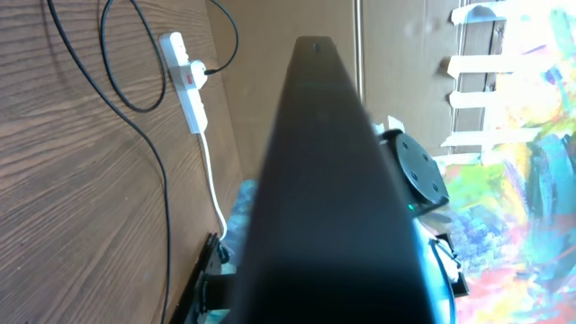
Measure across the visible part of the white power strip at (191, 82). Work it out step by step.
True span ≈ 20.3 cm
Edge pixels: (175, 32), (206, 126)
Apparent span = √((206 - 175)² + (126 - 32)²) = 99 px
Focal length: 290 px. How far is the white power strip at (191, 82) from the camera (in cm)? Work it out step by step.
Distance = focal length · true span / apparent span = 290 · 20.3 / 99 = 59.5 cm
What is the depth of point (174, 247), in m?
0.520
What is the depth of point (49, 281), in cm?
27.7
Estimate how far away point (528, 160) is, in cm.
104.8
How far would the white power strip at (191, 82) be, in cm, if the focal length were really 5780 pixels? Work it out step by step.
Distance = focal length · true span / apparent span = 5780 · 20.3 / 99 = 1185.2 cm
